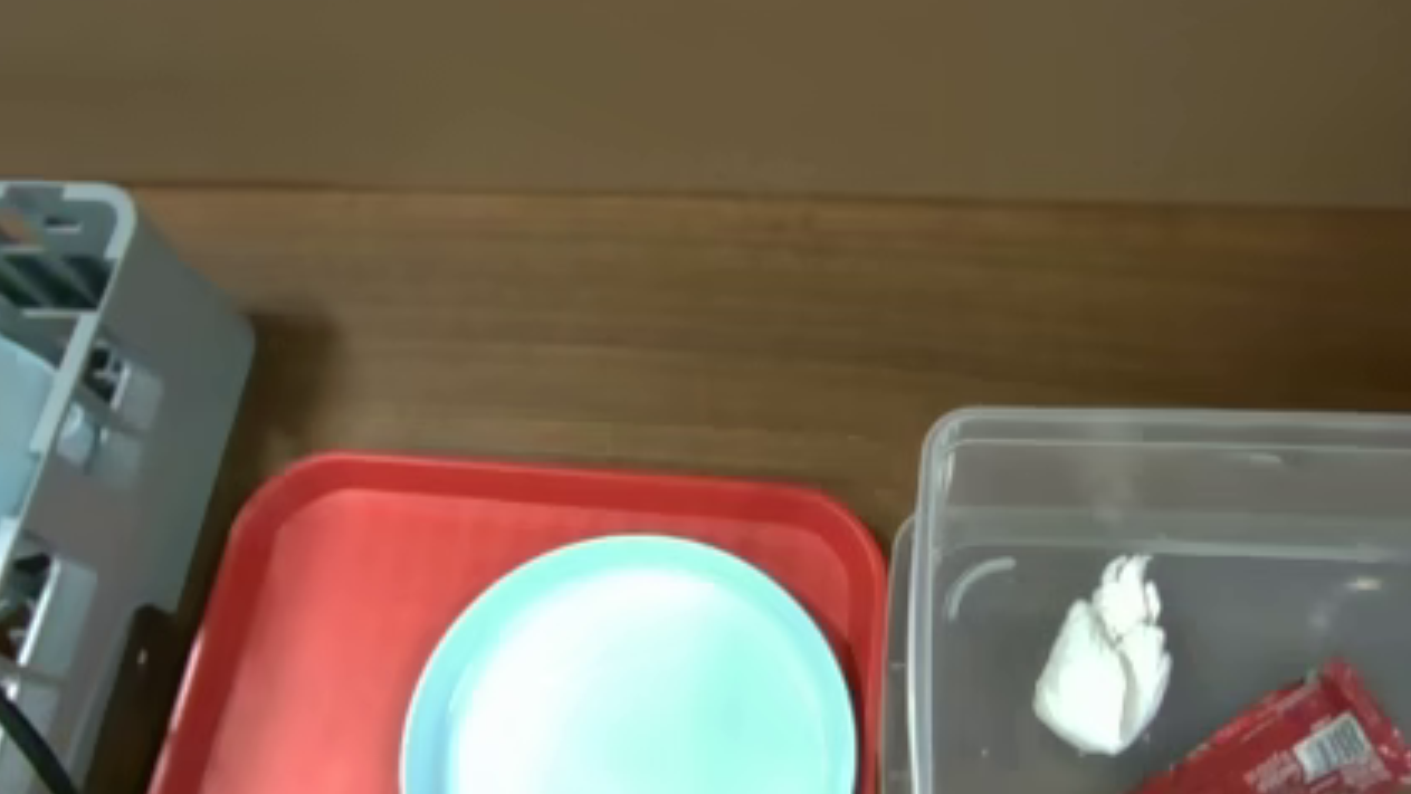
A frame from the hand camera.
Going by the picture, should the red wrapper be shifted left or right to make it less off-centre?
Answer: left
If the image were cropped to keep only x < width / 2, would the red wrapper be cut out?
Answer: yes
